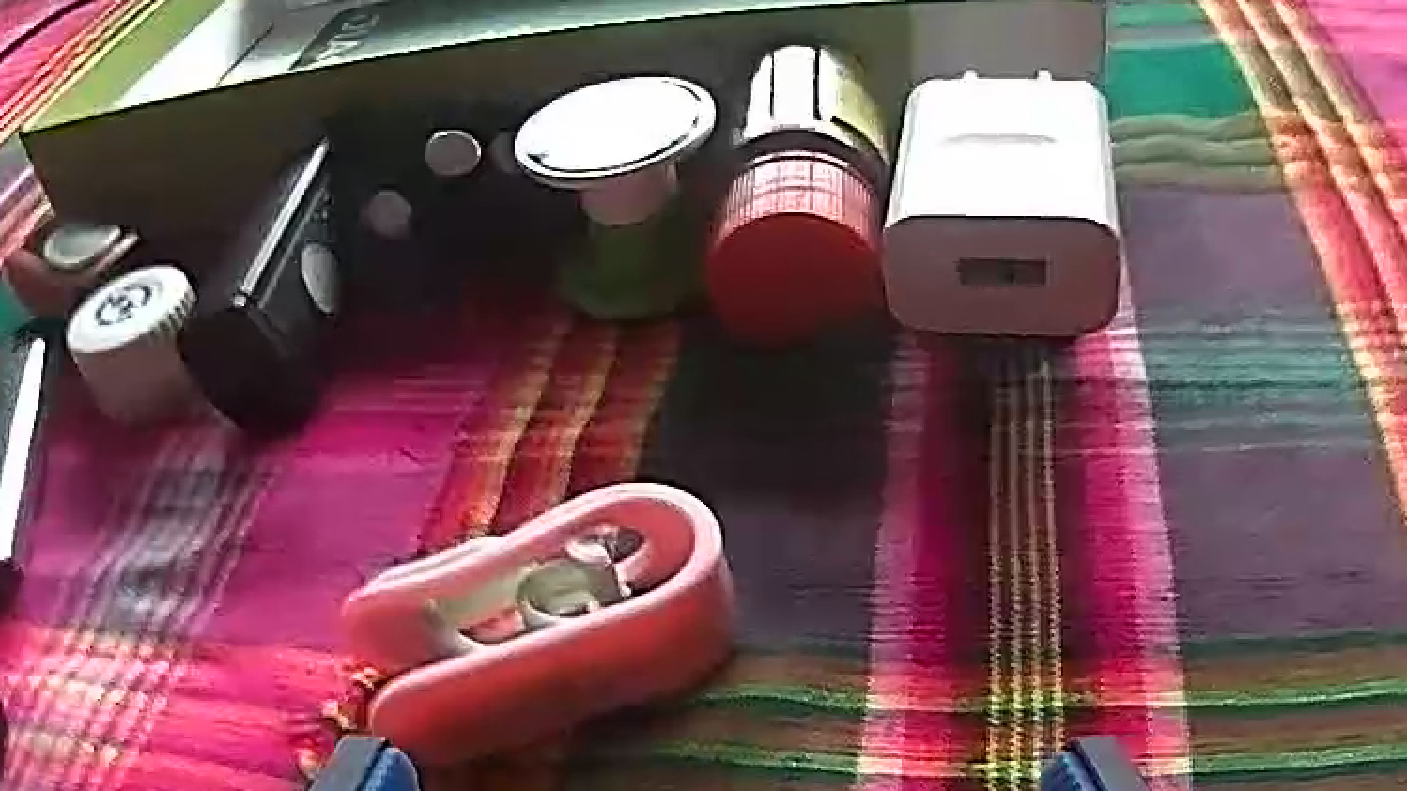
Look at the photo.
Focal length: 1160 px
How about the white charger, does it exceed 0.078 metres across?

No

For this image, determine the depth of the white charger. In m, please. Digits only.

0.152

